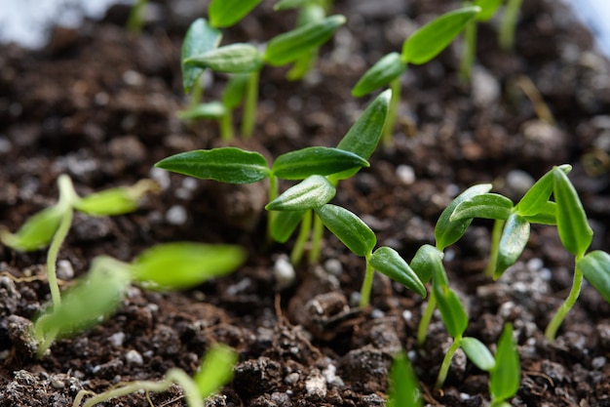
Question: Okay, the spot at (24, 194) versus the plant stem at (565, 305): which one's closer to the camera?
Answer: plant stem at (565, 305)

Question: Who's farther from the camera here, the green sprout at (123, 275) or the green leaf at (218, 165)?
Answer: green leaf

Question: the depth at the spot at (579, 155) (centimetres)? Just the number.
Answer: 26

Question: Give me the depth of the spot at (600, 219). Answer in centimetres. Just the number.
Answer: 25

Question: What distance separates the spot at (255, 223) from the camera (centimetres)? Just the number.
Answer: 24

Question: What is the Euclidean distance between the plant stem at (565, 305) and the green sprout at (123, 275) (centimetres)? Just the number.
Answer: 8

